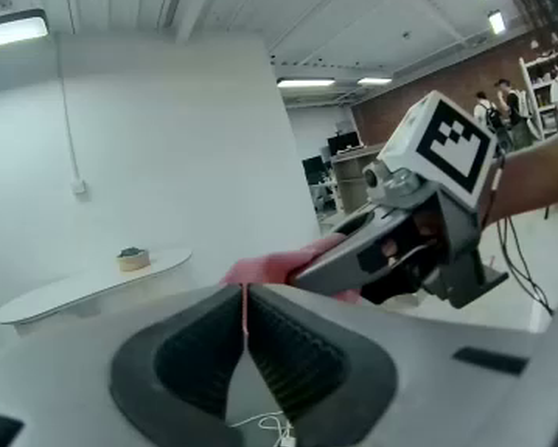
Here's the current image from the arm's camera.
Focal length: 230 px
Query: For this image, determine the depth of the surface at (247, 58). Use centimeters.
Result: About 195.7 centimeters
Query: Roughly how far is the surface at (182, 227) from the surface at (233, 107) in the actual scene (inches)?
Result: About 45.6 inches
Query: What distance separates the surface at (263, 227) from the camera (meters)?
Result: About 2.155 meters
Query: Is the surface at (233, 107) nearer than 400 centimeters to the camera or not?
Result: Yes
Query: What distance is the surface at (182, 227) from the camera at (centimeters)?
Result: About 172.8 centimeters
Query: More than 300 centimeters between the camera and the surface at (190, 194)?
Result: No
